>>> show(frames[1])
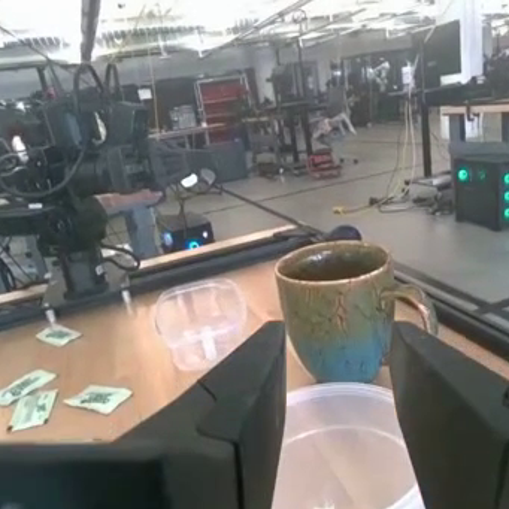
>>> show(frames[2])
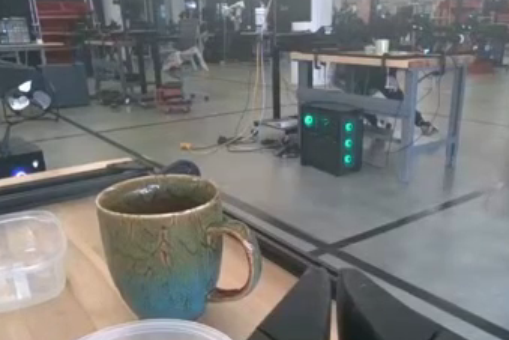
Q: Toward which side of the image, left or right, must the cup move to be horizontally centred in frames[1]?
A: left
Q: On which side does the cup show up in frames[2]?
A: left
